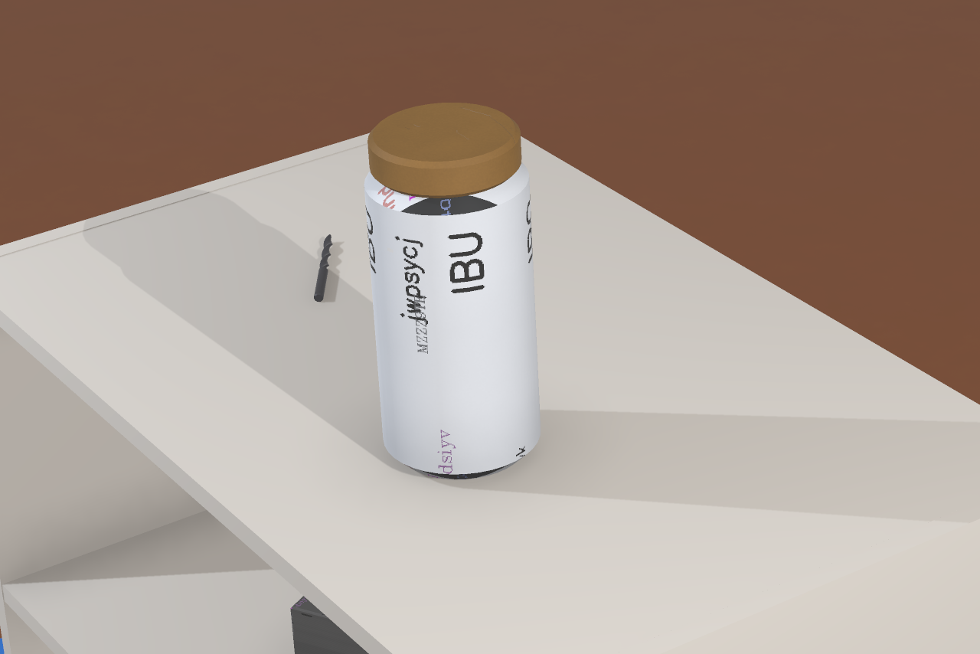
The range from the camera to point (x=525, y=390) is 1.1 m.
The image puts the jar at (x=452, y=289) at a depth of 1.1 m.
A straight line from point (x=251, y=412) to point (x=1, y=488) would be 0.2 m long.
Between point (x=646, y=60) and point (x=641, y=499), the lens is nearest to point (x=641, y=499).
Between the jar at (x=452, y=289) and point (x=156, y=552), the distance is 0.4 m.
